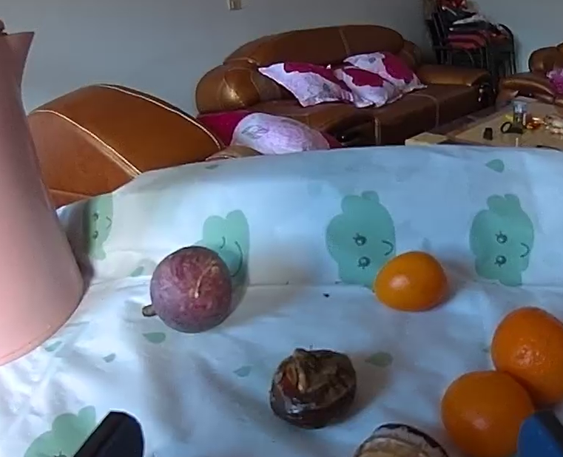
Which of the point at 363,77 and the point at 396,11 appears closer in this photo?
the point at 363,77

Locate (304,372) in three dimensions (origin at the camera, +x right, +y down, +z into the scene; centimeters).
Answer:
(0.9, 6.2, 18.8)

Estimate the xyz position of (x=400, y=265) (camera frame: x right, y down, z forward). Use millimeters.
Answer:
(67, 20, 249)

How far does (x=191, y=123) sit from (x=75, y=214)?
0.868m

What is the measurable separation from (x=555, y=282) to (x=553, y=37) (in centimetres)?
433.2

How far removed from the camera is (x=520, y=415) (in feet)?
0.478

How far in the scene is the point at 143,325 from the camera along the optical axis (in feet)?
0.866

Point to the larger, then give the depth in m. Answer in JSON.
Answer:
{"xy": [538, 355], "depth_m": 0.160}

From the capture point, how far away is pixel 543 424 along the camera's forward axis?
0.275ft

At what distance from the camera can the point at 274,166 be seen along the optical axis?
32.6 centimetres

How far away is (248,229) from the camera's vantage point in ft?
1.010

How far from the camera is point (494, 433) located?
0.145 m

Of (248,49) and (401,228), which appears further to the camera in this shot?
(248,49)

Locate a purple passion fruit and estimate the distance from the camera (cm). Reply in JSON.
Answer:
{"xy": [192, 288], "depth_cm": 23.7}

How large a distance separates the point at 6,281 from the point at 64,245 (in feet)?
0.215

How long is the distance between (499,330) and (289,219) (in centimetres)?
15.8

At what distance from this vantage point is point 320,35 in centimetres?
291.6

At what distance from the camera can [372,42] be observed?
320.6cm

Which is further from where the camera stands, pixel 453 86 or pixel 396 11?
pixel 396 11
